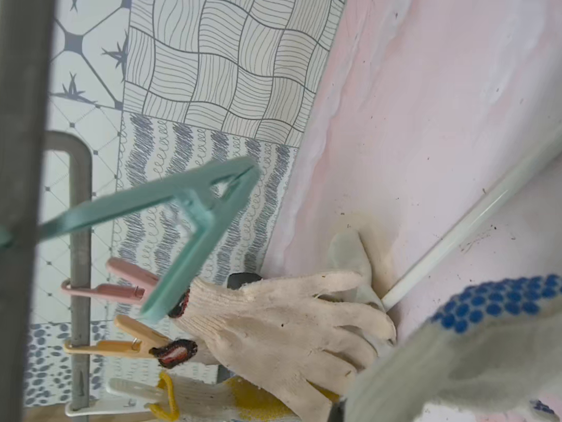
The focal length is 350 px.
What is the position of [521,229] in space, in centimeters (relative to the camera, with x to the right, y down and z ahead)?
(17.7, 1.2, 22.7)

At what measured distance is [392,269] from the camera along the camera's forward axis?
359 mm

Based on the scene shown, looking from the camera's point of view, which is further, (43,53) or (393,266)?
(393,266)

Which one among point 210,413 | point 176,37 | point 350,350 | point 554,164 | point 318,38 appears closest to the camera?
point 554,164

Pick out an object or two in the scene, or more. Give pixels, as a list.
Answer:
- side hanger (10, 131)

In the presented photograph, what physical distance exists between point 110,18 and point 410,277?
18.66 inches

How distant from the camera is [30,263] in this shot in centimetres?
9.5

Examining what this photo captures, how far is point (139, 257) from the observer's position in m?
0.705

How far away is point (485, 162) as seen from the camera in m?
0.261

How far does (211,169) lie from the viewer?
11.7cm

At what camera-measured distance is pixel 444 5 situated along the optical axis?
0.319 meters

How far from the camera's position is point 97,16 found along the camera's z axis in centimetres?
49.6

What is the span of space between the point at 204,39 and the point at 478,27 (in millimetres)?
379

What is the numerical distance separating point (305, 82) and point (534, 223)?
0.449m

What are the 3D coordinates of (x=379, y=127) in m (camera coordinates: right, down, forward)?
(0.118, -0.092, 0.402)

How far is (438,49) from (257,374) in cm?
33.6

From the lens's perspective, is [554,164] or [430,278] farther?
[430,278]

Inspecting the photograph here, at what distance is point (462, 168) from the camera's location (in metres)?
0.283
